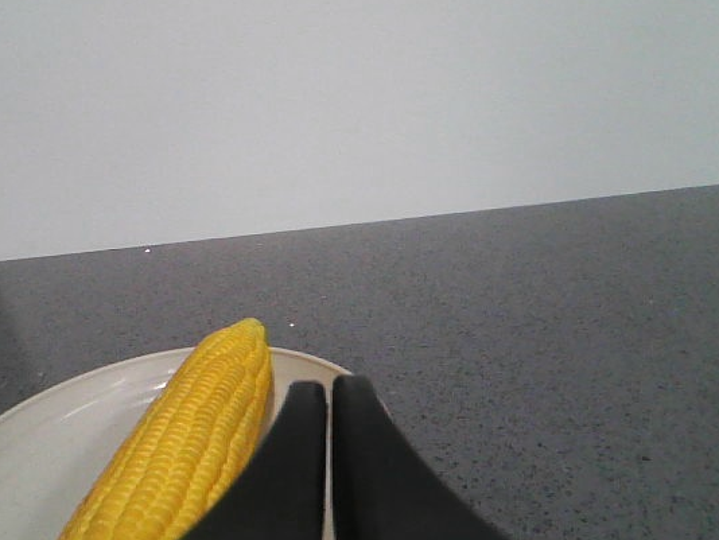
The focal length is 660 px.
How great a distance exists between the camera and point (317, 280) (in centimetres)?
49.5

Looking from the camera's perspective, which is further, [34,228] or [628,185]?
[628,185]

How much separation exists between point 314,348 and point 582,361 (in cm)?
14.8

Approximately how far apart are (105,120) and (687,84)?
547mm

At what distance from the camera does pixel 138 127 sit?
1.971 feet

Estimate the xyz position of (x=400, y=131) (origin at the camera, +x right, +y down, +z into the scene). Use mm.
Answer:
(39, -133, 632)

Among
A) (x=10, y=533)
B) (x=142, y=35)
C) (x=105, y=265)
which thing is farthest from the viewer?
(x=142, y=35)

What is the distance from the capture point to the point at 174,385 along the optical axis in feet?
0.949

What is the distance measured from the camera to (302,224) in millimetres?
651

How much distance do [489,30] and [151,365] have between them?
438 mm

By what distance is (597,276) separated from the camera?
471mm

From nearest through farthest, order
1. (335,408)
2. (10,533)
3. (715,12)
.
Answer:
(335,408), (10,533), (715,12)

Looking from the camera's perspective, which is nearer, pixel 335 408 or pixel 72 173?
pixel 335 408

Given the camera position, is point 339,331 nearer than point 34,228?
Yes

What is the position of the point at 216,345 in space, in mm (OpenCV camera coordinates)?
(-69, 36, 321)

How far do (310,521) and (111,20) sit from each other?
59.0 cm

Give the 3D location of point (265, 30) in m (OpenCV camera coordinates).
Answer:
(-0.083, -0.214, 0.587)

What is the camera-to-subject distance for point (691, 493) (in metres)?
0.268

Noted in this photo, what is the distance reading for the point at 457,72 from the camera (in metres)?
0.619

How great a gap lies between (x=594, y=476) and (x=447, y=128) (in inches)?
16.49

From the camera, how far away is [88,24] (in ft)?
1.856

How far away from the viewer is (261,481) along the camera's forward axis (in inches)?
3.22

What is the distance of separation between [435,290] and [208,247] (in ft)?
0.664
